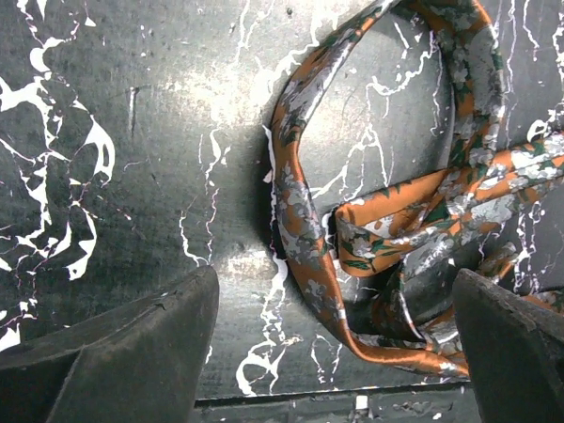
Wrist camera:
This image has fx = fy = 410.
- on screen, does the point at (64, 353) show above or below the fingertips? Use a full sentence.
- In the camera image, the point at (64, 353) is below the fingertips.
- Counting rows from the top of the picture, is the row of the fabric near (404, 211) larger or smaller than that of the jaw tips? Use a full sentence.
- The row number is smaller for the fabric near (404, 211).
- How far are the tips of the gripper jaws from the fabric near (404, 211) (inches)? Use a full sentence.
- Distance from the claw tips to the fabric is estimated at 5.0 in.
